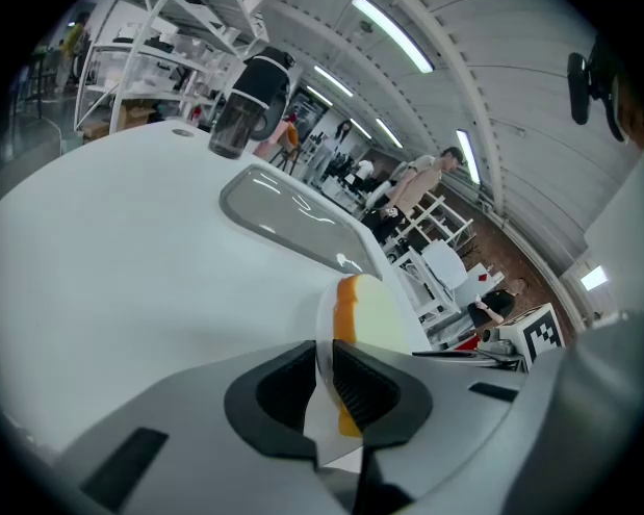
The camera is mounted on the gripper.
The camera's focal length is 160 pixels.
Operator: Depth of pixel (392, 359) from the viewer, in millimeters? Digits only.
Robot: 71
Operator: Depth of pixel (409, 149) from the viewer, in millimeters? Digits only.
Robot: 3963
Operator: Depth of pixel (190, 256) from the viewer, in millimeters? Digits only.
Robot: 128
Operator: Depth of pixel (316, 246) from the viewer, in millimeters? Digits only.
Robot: 285
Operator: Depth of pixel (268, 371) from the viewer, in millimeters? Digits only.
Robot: 66
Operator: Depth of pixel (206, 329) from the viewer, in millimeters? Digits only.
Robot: 101
